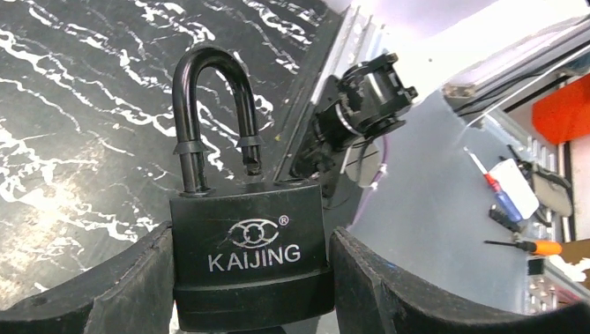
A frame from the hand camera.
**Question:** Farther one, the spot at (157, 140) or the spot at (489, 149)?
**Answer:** the spot at (489, 149)

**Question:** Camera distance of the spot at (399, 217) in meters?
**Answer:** 0.591 m

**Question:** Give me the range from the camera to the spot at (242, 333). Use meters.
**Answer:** 0.127 m

